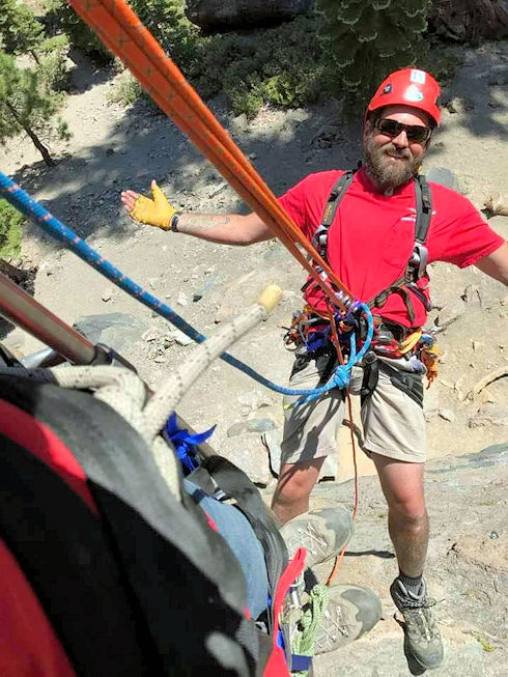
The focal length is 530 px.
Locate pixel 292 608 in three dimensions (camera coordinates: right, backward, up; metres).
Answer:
(0.14, -1.90, -0.97)

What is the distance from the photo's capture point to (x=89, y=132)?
1227 centimetres

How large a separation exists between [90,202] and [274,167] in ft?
11.7

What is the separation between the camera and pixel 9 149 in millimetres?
12500

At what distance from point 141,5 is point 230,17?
7.11 ft

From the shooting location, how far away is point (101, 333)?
6676 mm

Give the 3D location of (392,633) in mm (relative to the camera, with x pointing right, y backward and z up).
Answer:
(740, -2816, -1579)

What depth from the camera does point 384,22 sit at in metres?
7.69

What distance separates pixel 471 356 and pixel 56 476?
5.39 m

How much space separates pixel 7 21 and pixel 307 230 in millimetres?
14866

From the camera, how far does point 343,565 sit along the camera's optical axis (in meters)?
3.11

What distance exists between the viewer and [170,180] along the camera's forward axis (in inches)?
376

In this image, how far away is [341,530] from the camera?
2559 millimetres

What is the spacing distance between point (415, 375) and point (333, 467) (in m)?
1.95

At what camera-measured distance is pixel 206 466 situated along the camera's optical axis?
1525 millimetres

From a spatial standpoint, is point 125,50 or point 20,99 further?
point 20,99

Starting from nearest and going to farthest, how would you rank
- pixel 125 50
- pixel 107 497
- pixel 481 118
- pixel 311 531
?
pixel 107 497
pixel 125 50
pixel 311 531
pixel 481 118

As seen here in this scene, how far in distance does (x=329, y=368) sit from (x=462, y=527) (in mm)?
1336

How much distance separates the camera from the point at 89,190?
33.6 feet

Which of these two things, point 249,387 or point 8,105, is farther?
point 8,105

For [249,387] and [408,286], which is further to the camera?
[249,387]

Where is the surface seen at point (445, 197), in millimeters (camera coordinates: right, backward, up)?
(1006, -2771, 741)

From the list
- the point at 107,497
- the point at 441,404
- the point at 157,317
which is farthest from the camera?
the point at 157,317
